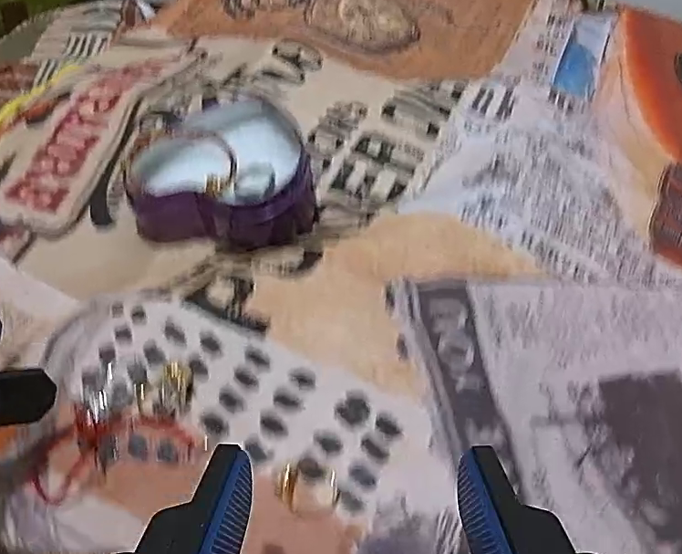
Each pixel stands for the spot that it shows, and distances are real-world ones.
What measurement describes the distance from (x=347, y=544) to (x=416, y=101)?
0.317 metres

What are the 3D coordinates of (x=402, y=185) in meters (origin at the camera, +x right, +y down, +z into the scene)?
(0.036, -0.054, 0.326)

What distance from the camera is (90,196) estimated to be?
1.057ft

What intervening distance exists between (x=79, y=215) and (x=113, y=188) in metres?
0.029

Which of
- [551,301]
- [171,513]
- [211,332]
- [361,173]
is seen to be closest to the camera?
[171,513]

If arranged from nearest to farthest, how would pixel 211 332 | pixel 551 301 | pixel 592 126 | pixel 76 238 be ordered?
pixel 211 332
pixel 551 301
pixel 76 238
pixel 592 126

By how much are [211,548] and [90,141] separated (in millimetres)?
336

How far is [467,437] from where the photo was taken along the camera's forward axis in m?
0.190

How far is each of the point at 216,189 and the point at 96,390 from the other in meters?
0.129

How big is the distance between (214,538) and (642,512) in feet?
0.570

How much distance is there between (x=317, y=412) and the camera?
0.190 meters

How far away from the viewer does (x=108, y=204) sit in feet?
1.043

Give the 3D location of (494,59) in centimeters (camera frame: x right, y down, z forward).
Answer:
(17.3, -25.0, 59.5)

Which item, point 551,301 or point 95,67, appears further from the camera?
point 95,67

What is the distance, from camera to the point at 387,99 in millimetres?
385

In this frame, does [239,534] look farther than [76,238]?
No

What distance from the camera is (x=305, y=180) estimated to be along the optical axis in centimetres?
28.1

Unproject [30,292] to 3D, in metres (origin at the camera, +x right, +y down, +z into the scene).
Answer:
(-0.160, 0.005, 0.260)

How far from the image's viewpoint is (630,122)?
0.527 m

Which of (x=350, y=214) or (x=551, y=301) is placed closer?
(x=551, y=301)

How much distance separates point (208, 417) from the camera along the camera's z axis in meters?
0.187

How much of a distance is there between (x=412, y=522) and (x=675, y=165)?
0.479 m

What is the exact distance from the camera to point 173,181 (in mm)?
287
